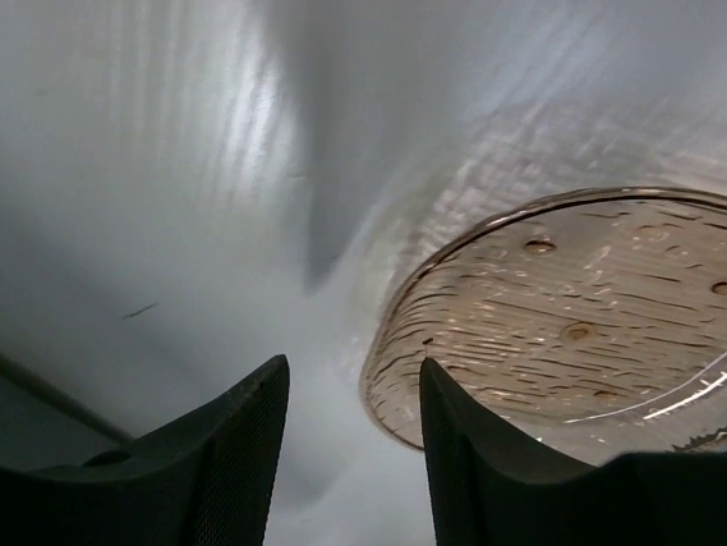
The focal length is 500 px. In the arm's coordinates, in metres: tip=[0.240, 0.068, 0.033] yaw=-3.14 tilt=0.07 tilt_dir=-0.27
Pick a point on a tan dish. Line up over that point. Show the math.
Tan dish: pixel (566, 333)
Going straight down, the gripper lands at: (361, 302)
Error right in the image: about 0.070 m
Error up in the image: about -0.010 m
Image right, in the arm's axes = (cos(yaw), sin(yaw)) = (cos(-3.14), sin(-3.14)) = (-1.000, -0.002)
Image up, in the arm's axes = (-sin(yaw), cos(yaw)) = (0.002, -1.000)
Move = error right * image right + error up * image up = 0.070 * (-1.000, -0.002) + (-0.010) * (0.002, -1.000) = (-0.070, 0.010) m
Goal = tip + move = (0.240, 0.068) + (-0.070, 0.010) = (0.170, 0.078) m
Length of the move = sqrt((-0.070)^2 + 0.010^2) = 0.071 m
Lined up before the move (within 0.02 m)? 0.071 >= 0.02, so no
